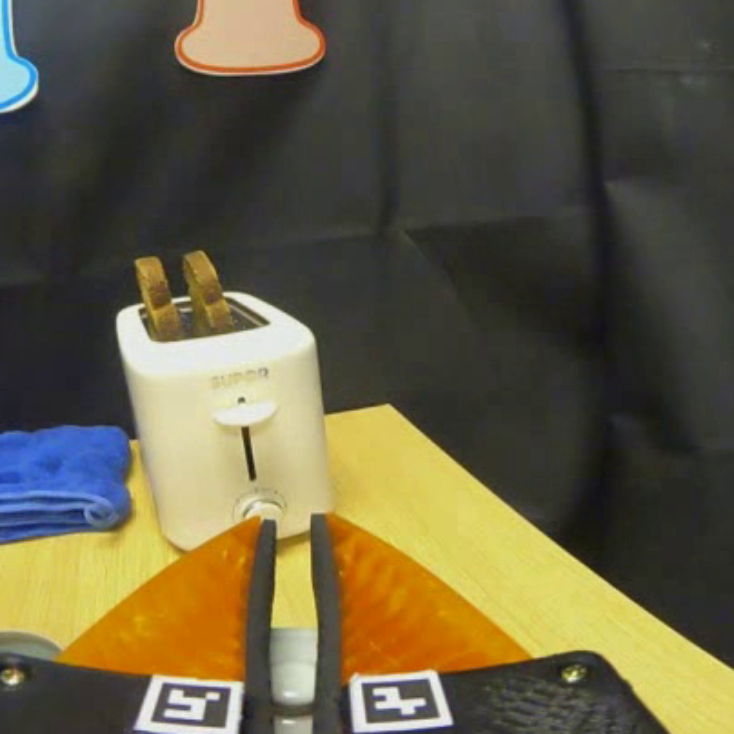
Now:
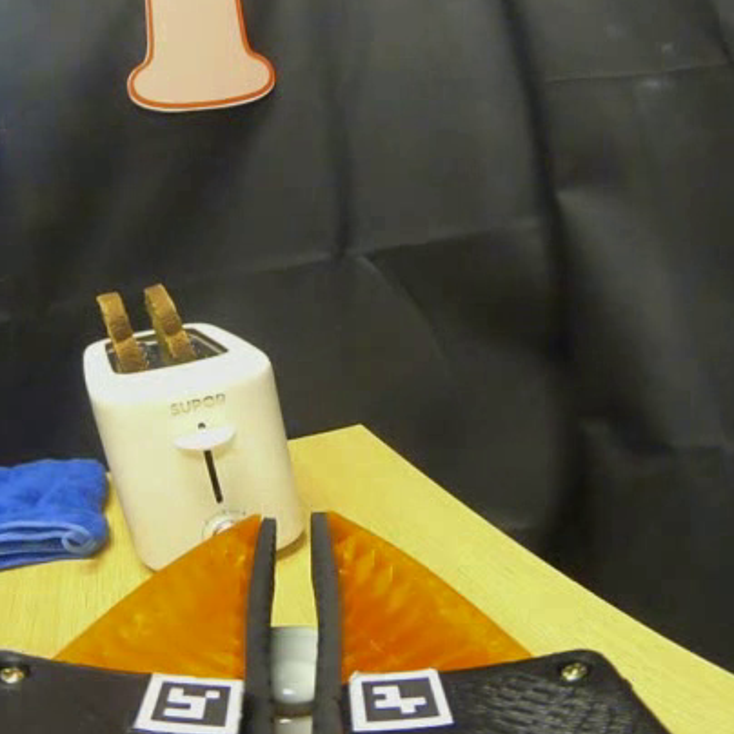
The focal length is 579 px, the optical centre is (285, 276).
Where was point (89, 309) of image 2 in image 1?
[126, 273]
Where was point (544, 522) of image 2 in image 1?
[567, 514]
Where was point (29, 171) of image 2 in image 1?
[69, 130]
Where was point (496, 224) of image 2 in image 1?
[542, 210]
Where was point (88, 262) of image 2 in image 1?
[124, 225]
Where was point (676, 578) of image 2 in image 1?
[689, 580]
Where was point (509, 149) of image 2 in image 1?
[559, 136]
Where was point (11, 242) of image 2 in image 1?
[47, 202]
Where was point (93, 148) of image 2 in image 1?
[136, 109]
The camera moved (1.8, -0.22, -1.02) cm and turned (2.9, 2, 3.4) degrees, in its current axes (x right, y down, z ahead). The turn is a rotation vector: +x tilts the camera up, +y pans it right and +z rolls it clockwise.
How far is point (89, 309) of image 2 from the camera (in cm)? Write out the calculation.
Same point in image 1: (126, 273)
Lens distortion: too large to triangulate
Estimated depth: about 53.7 cm
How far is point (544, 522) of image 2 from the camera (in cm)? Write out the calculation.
Same point in image 1: (567, 514)
Lens distortion: too large to triangulate
Estimated depth: about 52.9 cm
